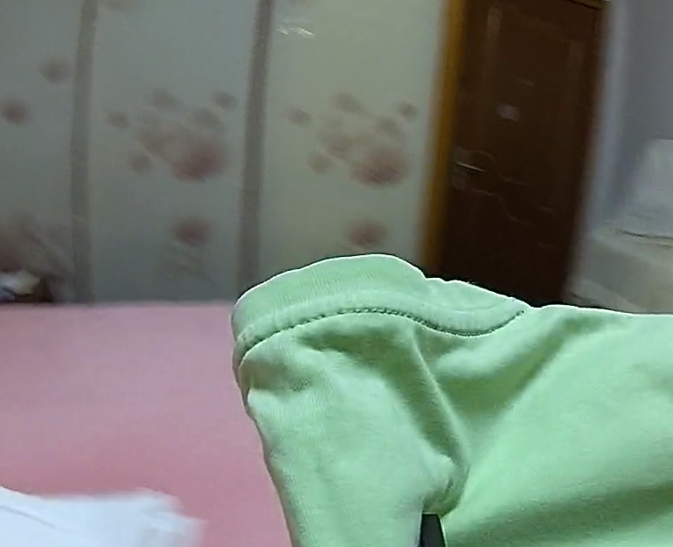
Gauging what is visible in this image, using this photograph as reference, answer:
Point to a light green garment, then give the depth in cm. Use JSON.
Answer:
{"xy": [600, 469], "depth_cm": 12.1}

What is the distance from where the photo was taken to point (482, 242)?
2.887 m

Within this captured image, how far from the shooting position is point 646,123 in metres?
2.421

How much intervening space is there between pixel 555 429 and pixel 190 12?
2.150m

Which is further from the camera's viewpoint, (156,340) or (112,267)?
(112,267)

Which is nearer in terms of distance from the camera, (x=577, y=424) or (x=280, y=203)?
(x=577, y=424)

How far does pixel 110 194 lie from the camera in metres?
2.019

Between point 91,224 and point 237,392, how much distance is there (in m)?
1.394

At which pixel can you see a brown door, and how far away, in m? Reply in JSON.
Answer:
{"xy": [522, 137], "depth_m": 2.776}

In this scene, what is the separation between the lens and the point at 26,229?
6.606ft

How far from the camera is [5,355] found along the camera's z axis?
1.135 m

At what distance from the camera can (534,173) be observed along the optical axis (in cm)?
283.0

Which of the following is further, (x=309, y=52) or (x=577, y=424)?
(x=309, y=52)

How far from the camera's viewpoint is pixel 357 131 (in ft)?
6.820

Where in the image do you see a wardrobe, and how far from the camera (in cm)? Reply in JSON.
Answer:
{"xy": [207, 85], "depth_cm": 196.4}

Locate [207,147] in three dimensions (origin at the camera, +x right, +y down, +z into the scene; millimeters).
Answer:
(-499, -507, 2023)

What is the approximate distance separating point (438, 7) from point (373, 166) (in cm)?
73.3

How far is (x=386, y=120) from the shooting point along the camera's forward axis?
6.831ft

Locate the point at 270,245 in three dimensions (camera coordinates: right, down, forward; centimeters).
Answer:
(-26.3, -11.8, 214.7)

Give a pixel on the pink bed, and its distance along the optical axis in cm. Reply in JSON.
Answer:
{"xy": [76, 373], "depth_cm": 106.0}

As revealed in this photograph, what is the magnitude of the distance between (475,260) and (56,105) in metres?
2.240
